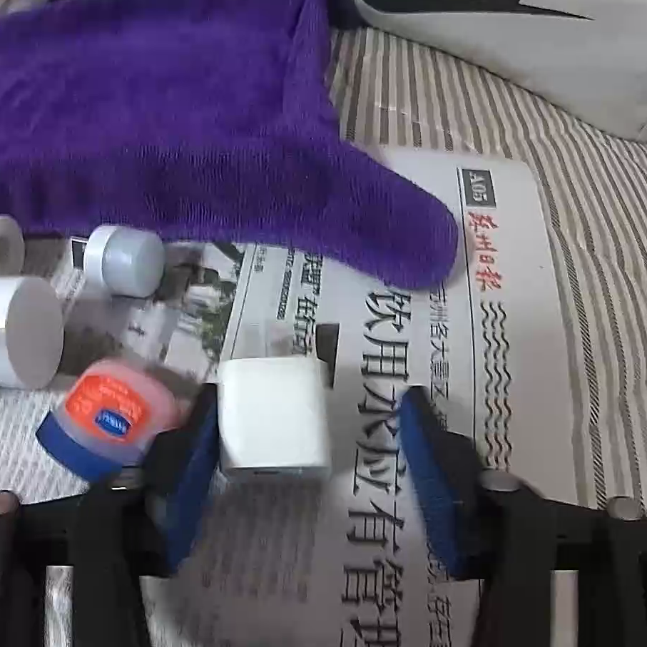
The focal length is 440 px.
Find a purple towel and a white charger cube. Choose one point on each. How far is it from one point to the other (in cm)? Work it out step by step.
Purple towel: at (175, 108), depth ≈ 20.2 cm
White charger cube: at (270, 401), depth ≈ 10.4 cm
Gap in the image plane ≈ 13.1 cm
Depth gap = 20.2 − 10.4 = 9.8 cm
Straight-line distance = √(gap in the image plane² + depth gap²) = √(13.1² + 9.8²) = 16.4 cm
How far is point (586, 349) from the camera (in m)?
0.136
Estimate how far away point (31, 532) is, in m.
0.062
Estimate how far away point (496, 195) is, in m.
0.165
